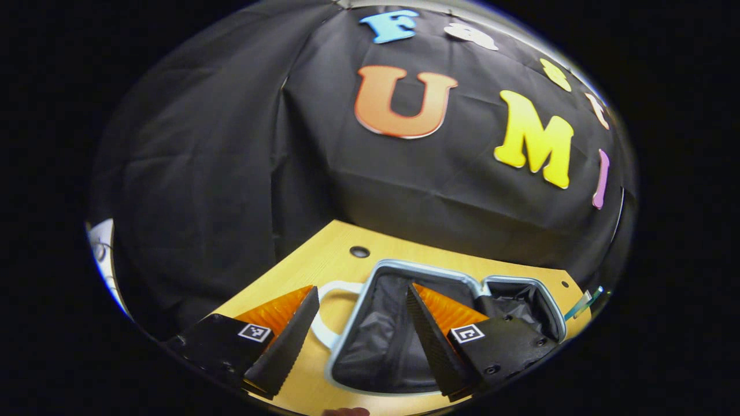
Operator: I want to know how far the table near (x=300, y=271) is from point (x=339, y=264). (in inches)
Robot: Around 3.3 inches.
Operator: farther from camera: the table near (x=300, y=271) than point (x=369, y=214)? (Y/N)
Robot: N
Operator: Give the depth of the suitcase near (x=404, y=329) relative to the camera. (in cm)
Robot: I'd estimate 18.2 centimetres.
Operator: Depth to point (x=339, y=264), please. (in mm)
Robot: About 355 millimetres.
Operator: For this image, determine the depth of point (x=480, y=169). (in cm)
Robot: Maybe 43.3 centimetres.
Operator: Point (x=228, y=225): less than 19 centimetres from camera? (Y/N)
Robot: N
